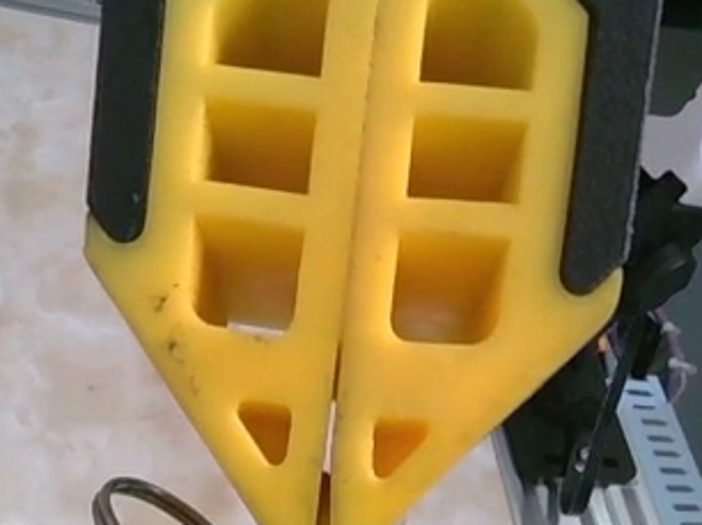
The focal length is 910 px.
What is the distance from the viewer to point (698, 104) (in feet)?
1.334

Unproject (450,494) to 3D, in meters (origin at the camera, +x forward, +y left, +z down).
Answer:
(0.449, -0.050, 0.116)

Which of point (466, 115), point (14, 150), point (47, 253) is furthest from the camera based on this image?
point (14, 150)

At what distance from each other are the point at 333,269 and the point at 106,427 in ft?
1.151

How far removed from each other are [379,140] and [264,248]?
0.016m

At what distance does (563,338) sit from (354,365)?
0.065 feet

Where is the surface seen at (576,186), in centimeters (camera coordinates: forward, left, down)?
(8.4, -2.1, -0.7)

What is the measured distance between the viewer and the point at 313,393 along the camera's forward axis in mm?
85

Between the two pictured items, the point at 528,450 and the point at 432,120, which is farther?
the point at 528,450

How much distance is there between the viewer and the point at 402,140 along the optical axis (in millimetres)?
85

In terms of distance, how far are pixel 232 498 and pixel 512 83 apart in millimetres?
349

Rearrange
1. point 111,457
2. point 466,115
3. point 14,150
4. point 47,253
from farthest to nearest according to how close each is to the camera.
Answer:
point 14,150 → point 47,253 → point 111,457 → point 466,115

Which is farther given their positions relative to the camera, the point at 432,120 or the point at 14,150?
the point at 14,150

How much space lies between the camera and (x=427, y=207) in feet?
0.278

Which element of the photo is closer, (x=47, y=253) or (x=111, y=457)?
(x=111, y=457)

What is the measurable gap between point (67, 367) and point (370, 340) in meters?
0.367

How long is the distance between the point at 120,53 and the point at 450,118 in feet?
0.104

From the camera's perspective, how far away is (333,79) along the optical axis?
8.5cm

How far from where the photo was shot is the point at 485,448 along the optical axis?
1.560 feet

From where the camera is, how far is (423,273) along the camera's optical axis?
0.090m

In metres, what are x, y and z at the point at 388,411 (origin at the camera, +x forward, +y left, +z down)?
(0.085, -0.004, 0.014)

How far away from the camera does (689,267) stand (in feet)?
1.427

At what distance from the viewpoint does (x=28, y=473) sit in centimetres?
38.3
